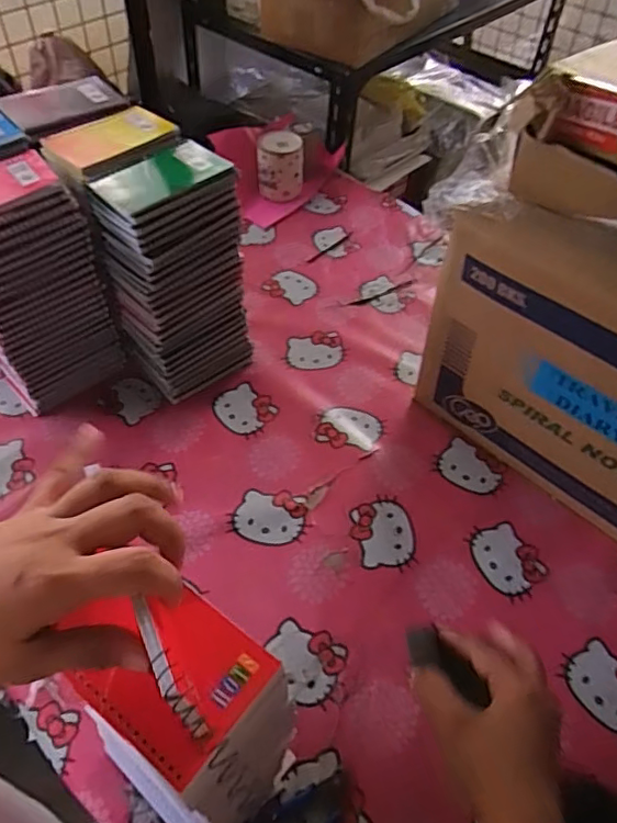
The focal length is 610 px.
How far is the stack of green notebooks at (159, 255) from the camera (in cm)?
75.1
